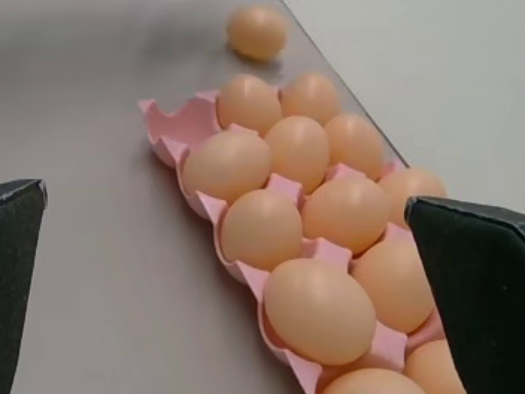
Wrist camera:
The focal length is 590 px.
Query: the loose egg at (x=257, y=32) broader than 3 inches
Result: no
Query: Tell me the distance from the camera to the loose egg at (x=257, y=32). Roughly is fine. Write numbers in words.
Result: eighteen inches
